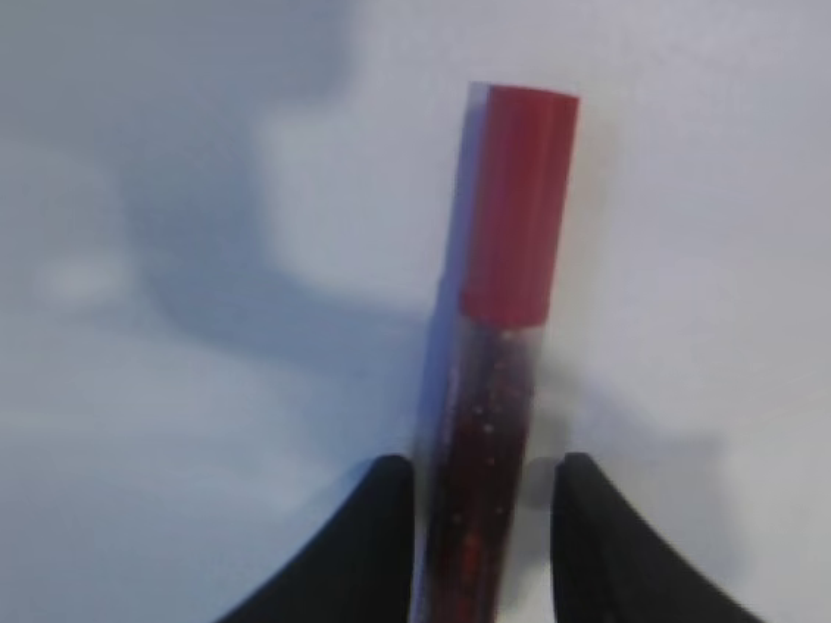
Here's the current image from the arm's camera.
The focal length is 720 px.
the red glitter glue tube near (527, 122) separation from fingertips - 63 mm
